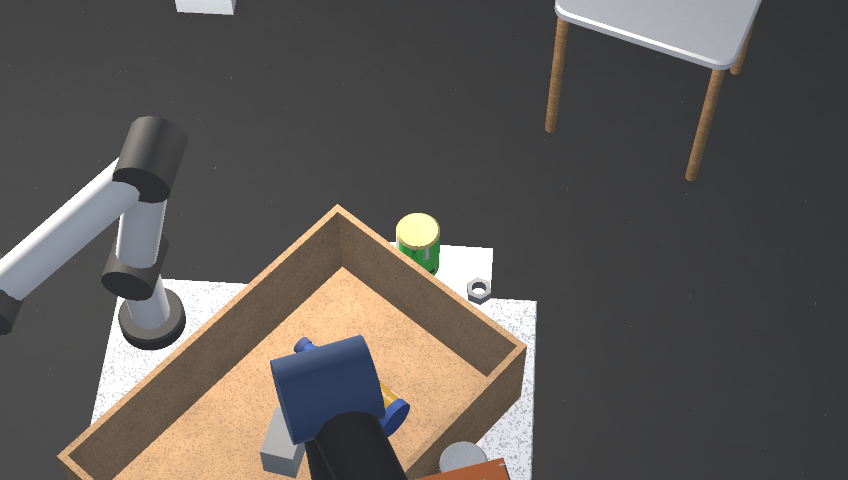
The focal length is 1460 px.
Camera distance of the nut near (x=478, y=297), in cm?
246
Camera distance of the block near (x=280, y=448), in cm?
225
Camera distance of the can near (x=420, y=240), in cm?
242
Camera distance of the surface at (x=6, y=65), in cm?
388
